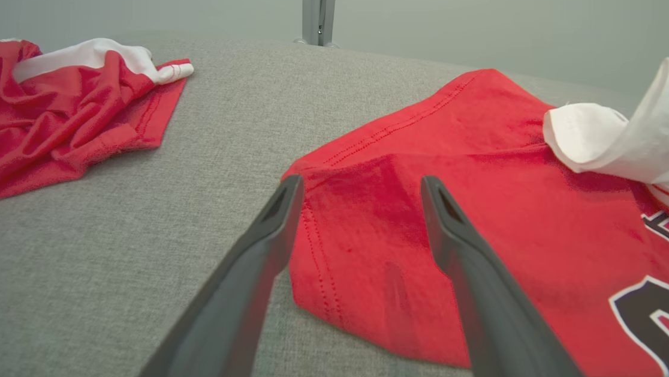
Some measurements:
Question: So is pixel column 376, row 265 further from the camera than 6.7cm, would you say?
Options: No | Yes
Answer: Yes

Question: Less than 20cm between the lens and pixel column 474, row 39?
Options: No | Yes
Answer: No

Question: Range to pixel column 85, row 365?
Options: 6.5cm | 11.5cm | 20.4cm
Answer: 11.5cm

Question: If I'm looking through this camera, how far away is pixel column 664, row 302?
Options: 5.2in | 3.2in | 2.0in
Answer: 5.2in

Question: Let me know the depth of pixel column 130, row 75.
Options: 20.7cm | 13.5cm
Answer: 20.7cm

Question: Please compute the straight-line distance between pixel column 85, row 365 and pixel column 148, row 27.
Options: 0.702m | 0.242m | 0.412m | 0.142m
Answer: 0.702m

